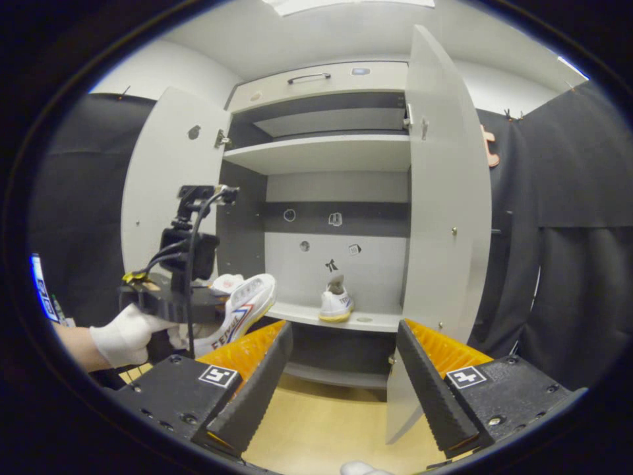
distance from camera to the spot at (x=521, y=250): 64.2 cm.
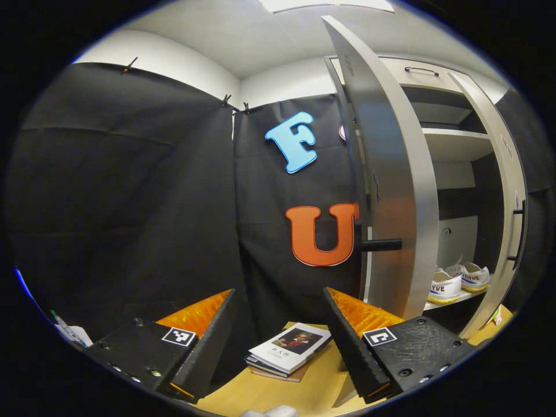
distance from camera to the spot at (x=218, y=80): 137.3 cm.
